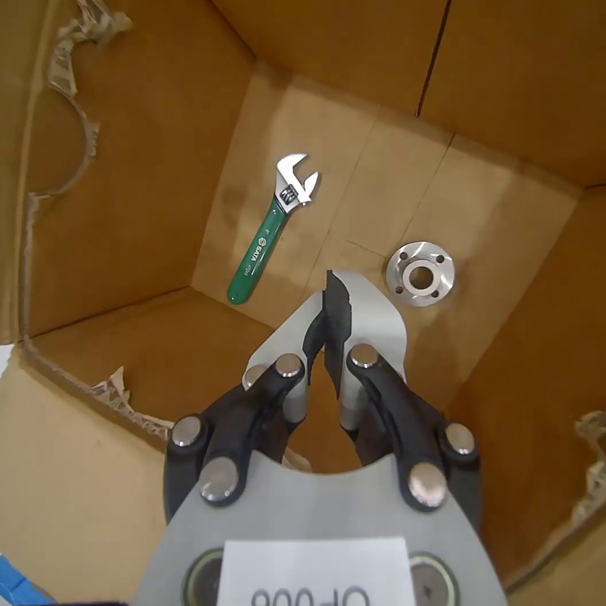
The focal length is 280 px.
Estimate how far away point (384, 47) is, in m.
0.14
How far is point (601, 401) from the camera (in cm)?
12.4
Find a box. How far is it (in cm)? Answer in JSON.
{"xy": [537, 139], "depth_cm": 16.3}
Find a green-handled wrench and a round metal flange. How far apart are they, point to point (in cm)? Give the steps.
Green-handled wrench: at (292, 194), depth ~ 23.5 cm
Round metal flange: at (420, 272), depth ~ 22.6 cm
Offset across the image ~ 12.6 cm
Depth offset = 23.5 - 22.6 = 0.9 cm
Straight-line distance = sqrt(offset across the image**2 + depth offset**2) = sqrt(12.6**2 + 0.9**2) = 12.6 cm
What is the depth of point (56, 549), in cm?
13.1
